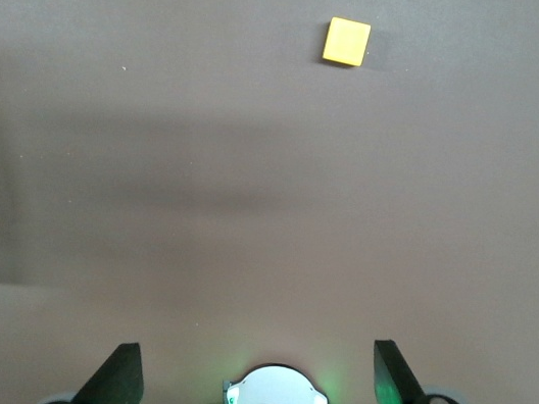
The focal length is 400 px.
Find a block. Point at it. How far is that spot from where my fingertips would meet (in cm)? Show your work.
Where the fingertips would meet: at (258, 347), depth ≈ 16.4 cm
Block: at (346, 43), depth ≈ 49.9 cm
Ahead = object depth - fingertip depth = 49.9 - 16.4 = 33.5 cm
Right of the fingertips ≈ 9.0 cm
Down from the fingertips ≈ -26.3 cm
Distance = √(ahead² + right² + down²) = √(33.5² + 9.0² + (-26.3)²) = 43.5 cm
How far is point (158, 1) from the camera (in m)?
0.540
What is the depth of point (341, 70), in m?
0.553
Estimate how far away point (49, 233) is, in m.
0.673
